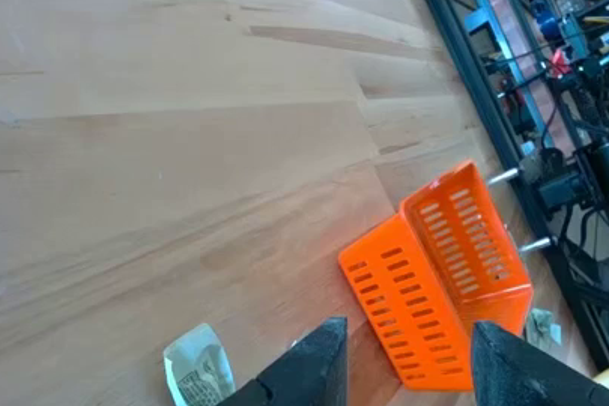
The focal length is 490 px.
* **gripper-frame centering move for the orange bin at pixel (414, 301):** right 0.011 m and down 0.049 m
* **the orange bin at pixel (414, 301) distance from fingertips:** 0.142 m
